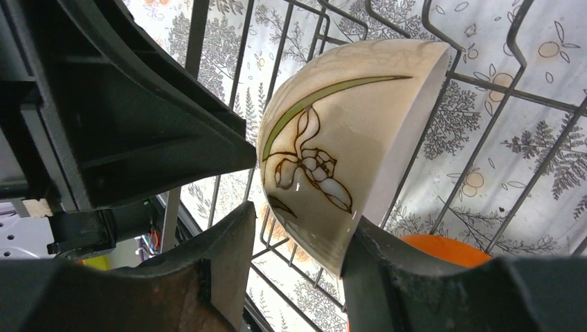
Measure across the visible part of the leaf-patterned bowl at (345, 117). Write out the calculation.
Physical span ≈ 9.0 cm
Opposite edges: (292, 237), (379, 40)
Apparent span = √((379 − 292)² + (237 − 40)²) = 215 px
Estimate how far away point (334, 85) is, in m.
0.11
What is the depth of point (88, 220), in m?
0.40
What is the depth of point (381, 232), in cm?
9.9
